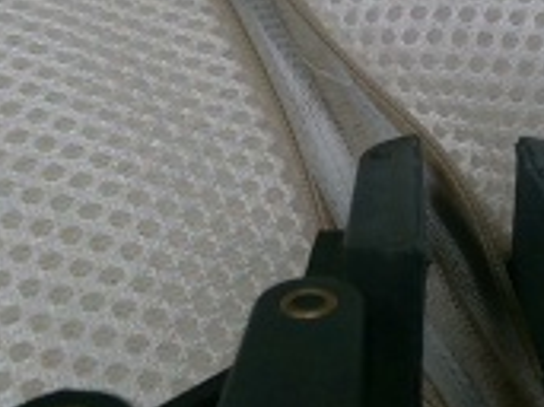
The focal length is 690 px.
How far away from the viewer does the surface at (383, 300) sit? About 7 cm.
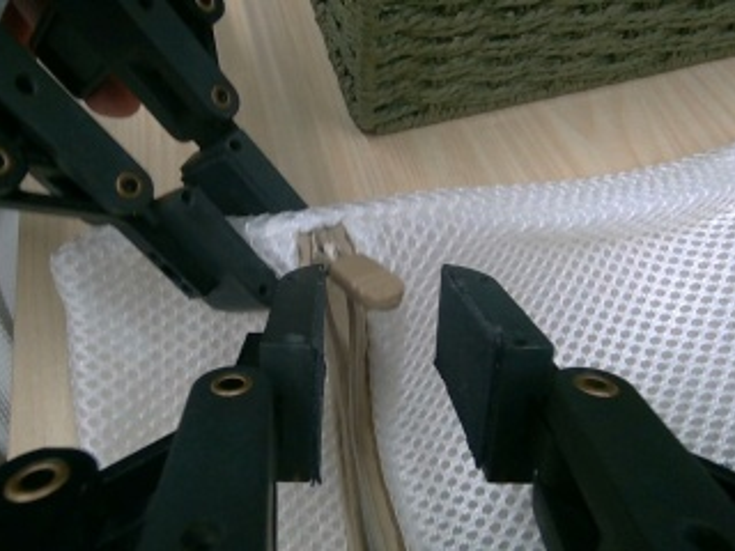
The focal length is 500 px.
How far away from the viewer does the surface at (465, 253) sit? About 13 cm.
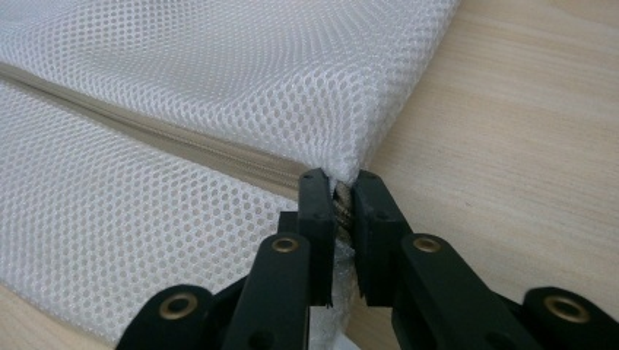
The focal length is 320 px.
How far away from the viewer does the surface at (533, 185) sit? About 13 cm.
